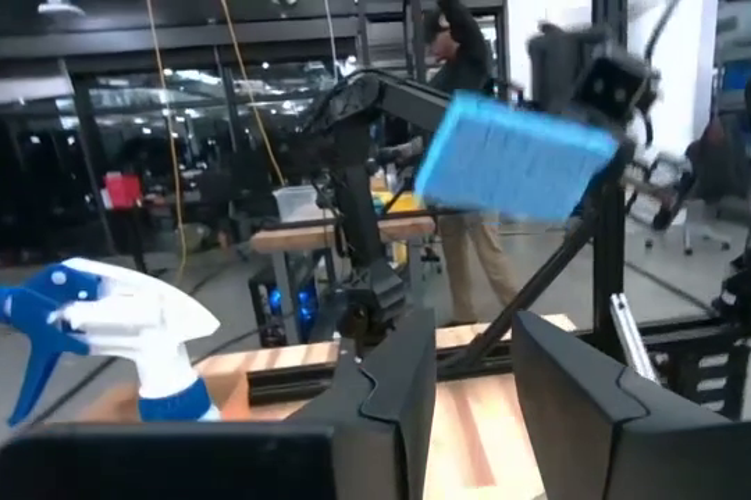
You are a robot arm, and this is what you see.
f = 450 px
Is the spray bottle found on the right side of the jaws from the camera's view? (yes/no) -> No
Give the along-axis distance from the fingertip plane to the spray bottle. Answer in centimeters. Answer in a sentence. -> Only counting the approach direction, the spray bottle is forward of the fingertip plane by 9.6 centimetres.
